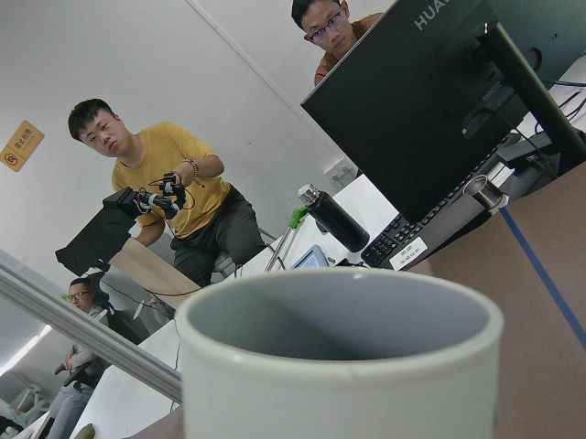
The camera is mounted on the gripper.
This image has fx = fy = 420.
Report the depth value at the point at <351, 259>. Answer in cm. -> 113.7 cm
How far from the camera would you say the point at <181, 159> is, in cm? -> 200.6 cm
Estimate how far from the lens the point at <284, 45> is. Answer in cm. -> 242.7 cm
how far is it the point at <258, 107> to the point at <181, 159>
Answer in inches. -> 30.9 in
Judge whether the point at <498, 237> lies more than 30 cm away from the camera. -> Yes
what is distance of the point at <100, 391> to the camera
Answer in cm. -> 196.1 cm
